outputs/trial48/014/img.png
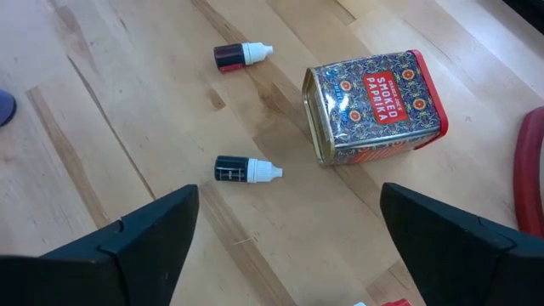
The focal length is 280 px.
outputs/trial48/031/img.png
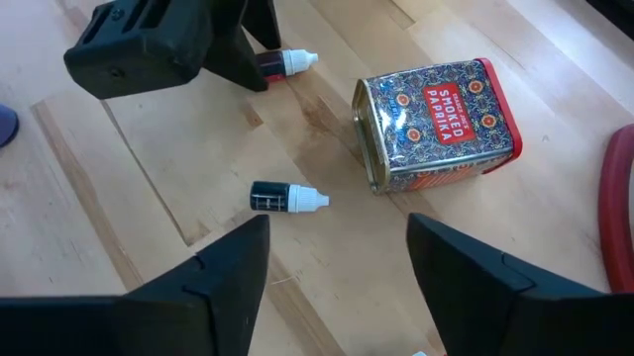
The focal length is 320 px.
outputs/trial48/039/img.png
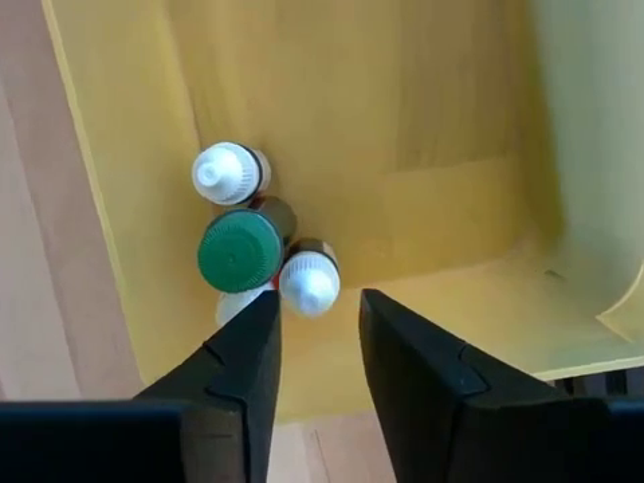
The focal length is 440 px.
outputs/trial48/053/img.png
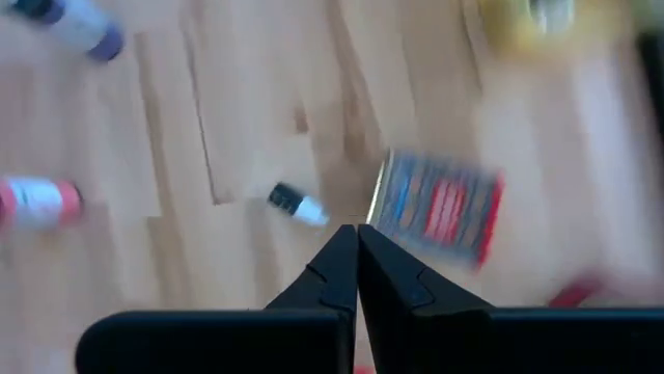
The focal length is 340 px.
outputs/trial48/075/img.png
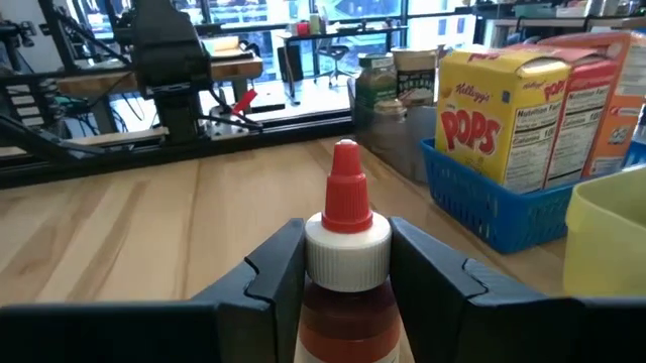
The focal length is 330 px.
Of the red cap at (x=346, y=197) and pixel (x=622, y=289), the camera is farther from pixel (x=622, y=289).
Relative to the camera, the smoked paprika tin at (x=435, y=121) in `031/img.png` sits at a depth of 7.2 in.
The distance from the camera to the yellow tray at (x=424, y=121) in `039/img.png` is 6.0 in.
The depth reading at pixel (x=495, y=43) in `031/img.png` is 9.8 in.
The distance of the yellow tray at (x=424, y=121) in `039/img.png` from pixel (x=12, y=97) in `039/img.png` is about 5.9 in.
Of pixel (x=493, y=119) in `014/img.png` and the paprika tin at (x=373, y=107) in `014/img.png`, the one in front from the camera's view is the paprika tin at (x=373, y=107) in `014/img.png`.
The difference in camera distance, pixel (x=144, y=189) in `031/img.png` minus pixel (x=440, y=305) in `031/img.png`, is 5.1 in.
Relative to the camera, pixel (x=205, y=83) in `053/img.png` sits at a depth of 11.0 in.
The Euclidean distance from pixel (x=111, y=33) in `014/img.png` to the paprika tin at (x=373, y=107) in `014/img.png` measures 9.3 in.
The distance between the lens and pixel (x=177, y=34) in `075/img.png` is 14.8 in.
